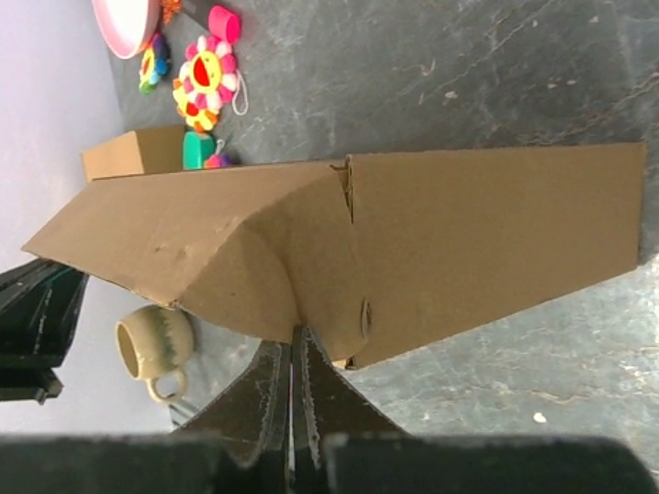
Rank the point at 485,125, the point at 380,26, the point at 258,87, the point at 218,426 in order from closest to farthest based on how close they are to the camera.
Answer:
1. the point at 218,426
2. the point at 485,125
3. the point at 380,26
4. the point at 258,87

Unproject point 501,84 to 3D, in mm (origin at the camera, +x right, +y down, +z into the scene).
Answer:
(95, -90, 303)

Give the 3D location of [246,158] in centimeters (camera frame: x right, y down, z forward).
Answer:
(-8.3, -8.8, 53.3)

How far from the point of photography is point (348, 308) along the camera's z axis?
150mm

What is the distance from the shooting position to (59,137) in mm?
805

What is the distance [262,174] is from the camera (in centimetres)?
15.5

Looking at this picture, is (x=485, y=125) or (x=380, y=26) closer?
(x=485, y=125)

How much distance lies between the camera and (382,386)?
441 millimetres

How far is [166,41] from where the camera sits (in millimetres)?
613

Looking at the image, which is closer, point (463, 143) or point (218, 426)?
point (218, 426)

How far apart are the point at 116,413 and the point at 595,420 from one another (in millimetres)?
766

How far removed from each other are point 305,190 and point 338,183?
1.0cm

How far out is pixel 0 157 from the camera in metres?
0.756

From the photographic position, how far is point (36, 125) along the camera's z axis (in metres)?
0.785

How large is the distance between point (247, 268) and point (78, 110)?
814 millimetres

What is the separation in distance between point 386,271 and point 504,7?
207 mm

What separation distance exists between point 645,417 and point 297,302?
231mm

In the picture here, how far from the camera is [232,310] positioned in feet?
0.424

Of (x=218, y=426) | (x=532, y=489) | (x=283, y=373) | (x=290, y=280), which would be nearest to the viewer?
(x=532, y=489)

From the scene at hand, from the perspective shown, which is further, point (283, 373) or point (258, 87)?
point (258, 87)

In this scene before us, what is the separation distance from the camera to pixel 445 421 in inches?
15.52

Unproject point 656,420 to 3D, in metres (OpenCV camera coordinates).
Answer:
(0.165, 0.088, 0.276)

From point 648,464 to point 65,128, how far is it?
836 millimetres
